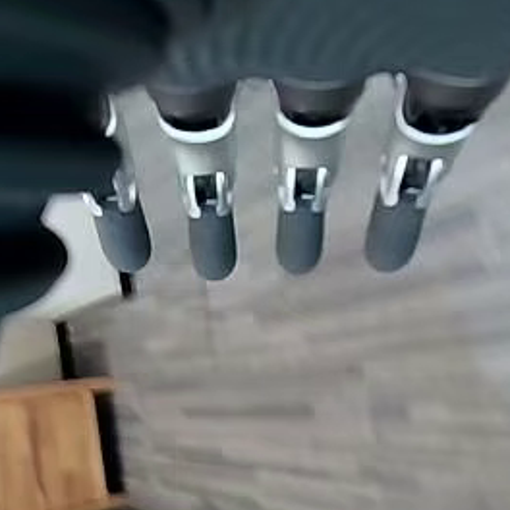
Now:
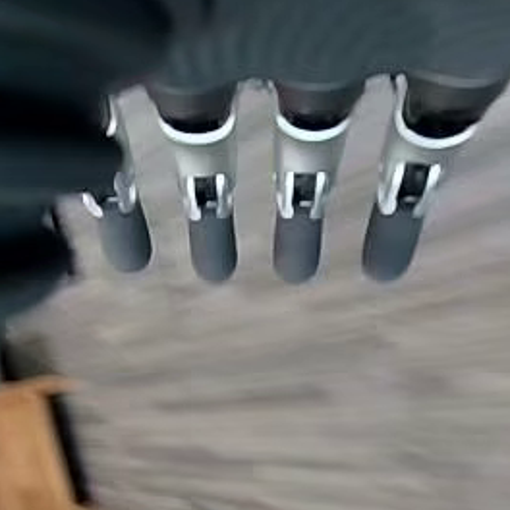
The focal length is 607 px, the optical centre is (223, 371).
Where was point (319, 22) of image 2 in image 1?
on the gripper
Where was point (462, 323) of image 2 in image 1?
[413, 364]
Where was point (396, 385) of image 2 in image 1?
[364, 410]
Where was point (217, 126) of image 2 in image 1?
on the gripper
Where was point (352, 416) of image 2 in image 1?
[330, 433]
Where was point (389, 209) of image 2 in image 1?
on the gripper
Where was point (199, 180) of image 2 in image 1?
on the gripper
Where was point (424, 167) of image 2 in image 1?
on the gripper
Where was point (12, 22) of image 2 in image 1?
on the gripper
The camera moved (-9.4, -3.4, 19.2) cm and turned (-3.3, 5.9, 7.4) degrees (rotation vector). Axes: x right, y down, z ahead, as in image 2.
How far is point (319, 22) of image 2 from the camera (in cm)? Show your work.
In image 1: it moves with the camera, so can't triangulate
Estimated depth: about 7.6 cm
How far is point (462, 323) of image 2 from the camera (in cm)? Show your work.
In image 1: (413, 364)
Lens distortion: small
Without the rotation = (413, 364) rotated by (3.3, -5.9, -7.4) degrees = (342, 310)
Disparity in x = 342 - 462 = -120 px
Pixels from centre = 342 - 223 = 119 px
Depth = (focal length * move right - pixels from centre * move ahead) / disparity = (607 * (-9.4) - 119 * 19.2) / (-120) = (-5705.8 - 2284.8) / (-120) = -7990.6 / (-120) = 66.6 cm
